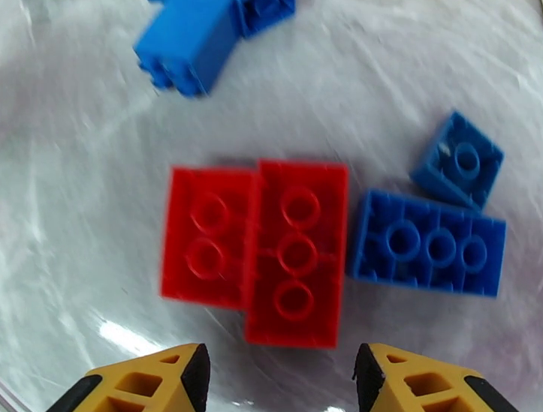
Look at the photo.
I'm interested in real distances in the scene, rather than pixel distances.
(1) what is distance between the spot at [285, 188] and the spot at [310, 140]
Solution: 3.4 centimeters
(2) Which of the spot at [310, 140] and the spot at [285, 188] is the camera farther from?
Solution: The spot at [310, 140] sits farther back.
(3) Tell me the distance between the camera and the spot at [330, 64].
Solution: The camera is 14.0 centimeters from the spot at [330, 64].
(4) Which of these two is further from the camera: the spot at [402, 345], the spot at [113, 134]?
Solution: The spot at [113, 134] is the farther one.
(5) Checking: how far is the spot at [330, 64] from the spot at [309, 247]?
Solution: About 9.0 centimeters apart.
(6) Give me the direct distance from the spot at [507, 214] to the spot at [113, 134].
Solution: They're about 20.1 centimeters apart.
